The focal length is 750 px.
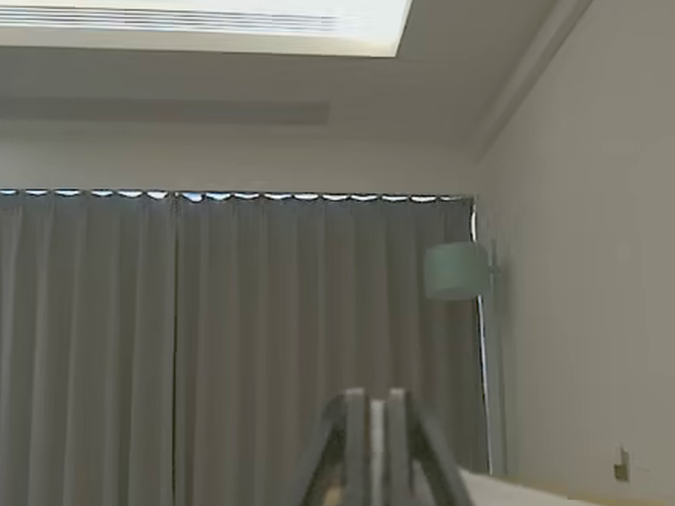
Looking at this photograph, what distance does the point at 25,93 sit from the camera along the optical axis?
11.247 feet

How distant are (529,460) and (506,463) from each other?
0.260 m

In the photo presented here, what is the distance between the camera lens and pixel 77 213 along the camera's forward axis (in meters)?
3.714

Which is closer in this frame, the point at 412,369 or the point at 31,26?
the point at 31,26

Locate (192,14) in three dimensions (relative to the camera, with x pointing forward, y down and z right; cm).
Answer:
(306.8, -91.3, -55.5)

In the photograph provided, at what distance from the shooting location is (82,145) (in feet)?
12.389

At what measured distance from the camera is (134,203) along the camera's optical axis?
147.81 inches

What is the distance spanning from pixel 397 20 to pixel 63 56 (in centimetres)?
132.5

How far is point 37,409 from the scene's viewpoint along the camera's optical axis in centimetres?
343.1

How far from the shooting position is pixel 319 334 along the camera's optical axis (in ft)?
11.998

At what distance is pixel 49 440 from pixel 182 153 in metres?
1.506

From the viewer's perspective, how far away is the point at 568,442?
102.17 inches

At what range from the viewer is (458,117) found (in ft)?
12.175

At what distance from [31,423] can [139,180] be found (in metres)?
1.252

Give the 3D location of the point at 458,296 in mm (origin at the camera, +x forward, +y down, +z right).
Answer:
(3258, 190, 528)

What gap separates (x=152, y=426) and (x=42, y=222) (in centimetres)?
111.8

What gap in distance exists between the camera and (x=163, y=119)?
3726 millimetres

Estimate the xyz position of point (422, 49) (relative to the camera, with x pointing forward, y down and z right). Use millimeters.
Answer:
(3141, -809, 344)

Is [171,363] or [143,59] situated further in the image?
[171,363]

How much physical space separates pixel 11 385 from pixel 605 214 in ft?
8.801
